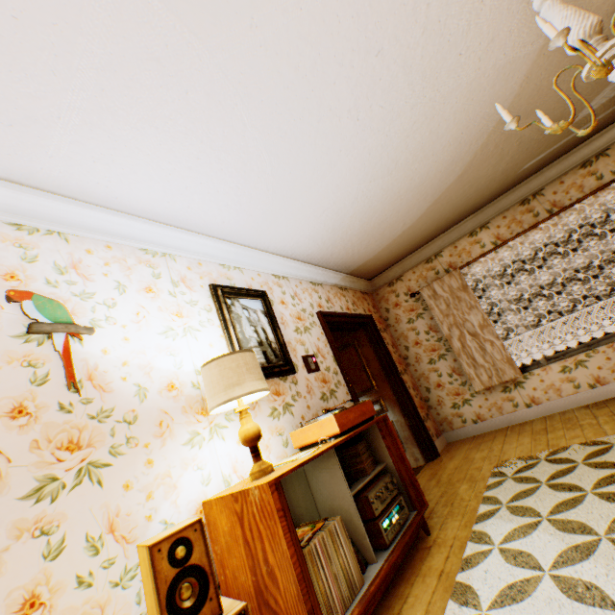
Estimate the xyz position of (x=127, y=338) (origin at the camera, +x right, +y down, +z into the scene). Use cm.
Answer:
(-125, 22, 213)

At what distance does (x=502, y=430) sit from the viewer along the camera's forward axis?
4.66 metres

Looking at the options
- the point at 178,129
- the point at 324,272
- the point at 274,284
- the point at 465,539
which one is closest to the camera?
the point at 178,129

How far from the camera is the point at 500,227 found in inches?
195

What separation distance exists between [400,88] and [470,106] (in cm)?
93

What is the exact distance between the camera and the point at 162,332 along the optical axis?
7.73 ft

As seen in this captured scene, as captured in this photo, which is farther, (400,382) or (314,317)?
(400,382)

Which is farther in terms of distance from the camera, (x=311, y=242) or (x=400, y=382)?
(x=400, y=382)

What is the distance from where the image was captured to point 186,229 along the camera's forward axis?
294cm

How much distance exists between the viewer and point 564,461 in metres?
2.78

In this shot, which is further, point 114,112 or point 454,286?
point 454,286

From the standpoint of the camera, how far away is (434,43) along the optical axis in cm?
219

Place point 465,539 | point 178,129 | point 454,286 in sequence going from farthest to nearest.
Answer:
1. point 454,286
2. point 465,539
3. point 178,129

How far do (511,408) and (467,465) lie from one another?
5.16 feet

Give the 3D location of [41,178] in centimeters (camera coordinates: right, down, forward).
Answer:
(-174, -85, 202)

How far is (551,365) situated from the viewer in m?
4.48

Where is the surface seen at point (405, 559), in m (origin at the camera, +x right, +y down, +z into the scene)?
(0.74, 1.91, 2.32)

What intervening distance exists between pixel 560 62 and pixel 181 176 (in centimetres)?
354

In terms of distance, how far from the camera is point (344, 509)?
2148mm

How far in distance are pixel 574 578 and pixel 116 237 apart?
3.51m

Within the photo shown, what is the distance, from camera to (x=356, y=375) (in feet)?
17.2

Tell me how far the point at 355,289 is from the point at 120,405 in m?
4.33

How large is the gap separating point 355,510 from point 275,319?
1895mm
